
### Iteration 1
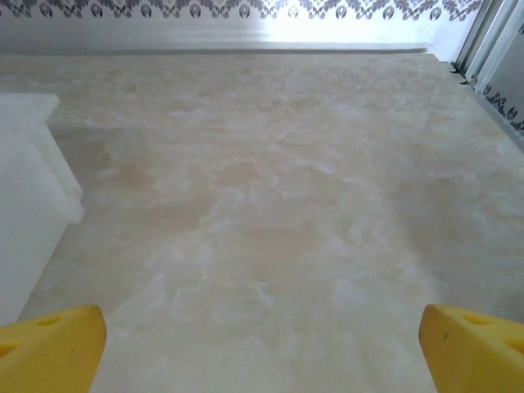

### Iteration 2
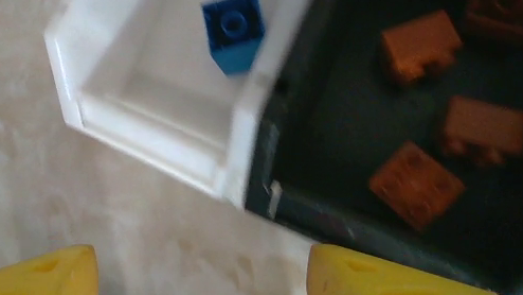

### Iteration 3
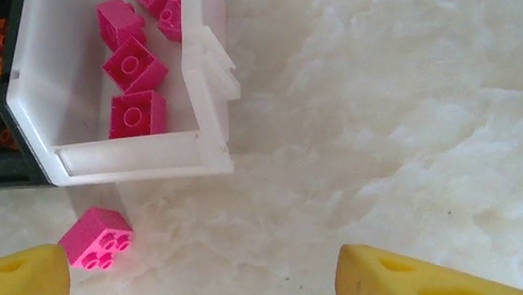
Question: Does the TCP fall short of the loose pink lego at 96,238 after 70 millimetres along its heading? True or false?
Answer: True

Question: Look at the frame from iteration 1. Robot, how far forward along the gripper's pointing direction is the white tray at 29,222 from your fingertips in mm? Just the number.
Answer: 85

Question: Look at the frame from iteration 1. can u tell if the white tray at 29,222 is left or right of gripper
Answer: left

